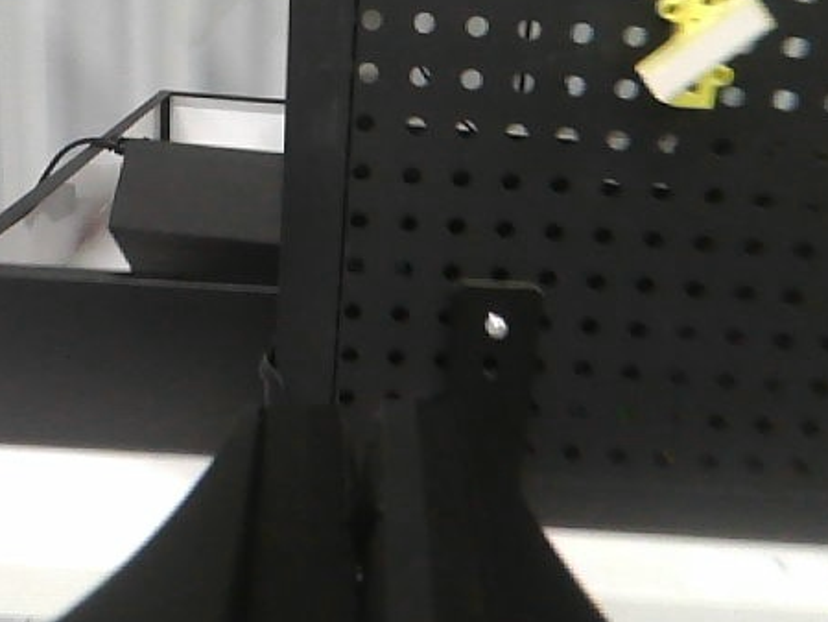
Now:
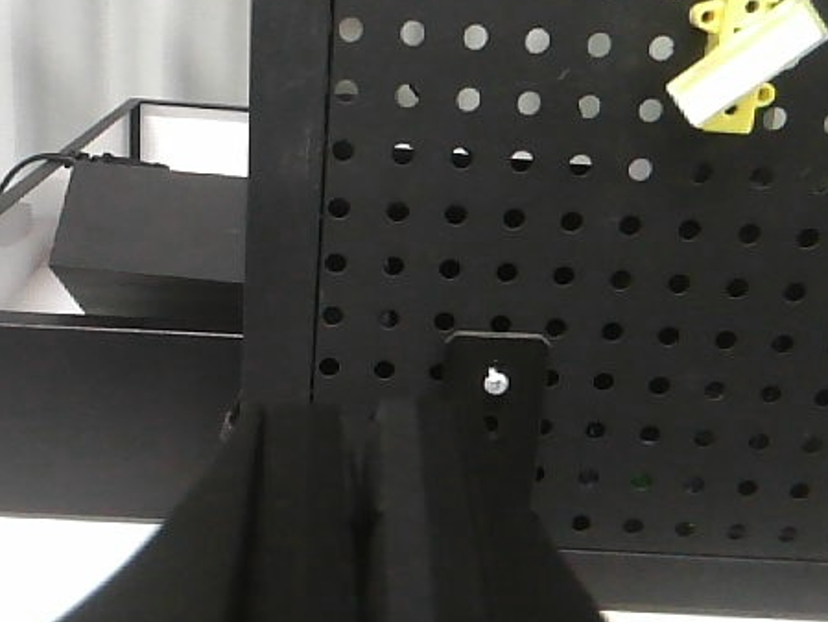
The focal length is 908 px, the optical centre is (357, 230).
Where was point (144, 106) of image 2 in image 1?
[173, 97]
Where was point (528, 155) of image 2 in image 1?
[522, 128]
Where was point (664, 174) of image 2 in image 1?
[639, 144]
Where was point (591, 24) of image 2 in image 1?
[574, 15]
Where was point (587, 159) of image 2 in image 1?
[573, 131]
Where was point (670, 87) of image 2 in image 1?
[638, 67]
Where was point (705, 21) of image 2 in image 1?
[669, 12]
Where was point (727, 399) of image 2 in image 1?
[696, 342]
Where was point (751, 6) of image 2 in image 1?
[707, 0]
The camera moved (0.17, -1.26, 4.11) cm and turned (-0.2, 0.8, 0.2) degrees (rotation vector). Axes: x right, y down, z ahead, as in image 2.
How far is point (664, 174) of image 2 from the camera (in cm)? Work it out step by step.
Same point in image 1: (639, 144)
Lens distortion: small
Without the rotation = (639, 144) rotated by (0.2, -0.8, -0.2) degrees = (625, 140)
Shift in x = 625 - 664 = -39 px
Pixels from centre = 625 - 357 = 268 px
Depth = (focal length * move right - pixels from centre * move ahead) / shift = (908 * 0.17 - 268 * 4.11) / (-39) = (154.36 - 1101.48) / (-39) = -947.12 / (-39) = 24.3 cm
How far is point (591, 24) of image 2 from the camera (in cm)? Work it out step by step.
Same point in image 1: (574, 15)
Lens distortion: small
Without the rotation = (574, 15) rotated by (0.2, -0.8, -0.2) degrees = (560, 12)
Shift in x = 560 - 591 = -31 px
Pixels from centre = 560 - 357 = 203 px
Depth = (focal length * move right - pixels from centre * move ahead) / shift = (908 * 0.17 - 203 * 4.11) / (-31) = (154.36 - 834.33) / (-31) = -679.97 / (-31) = 21.9 cm
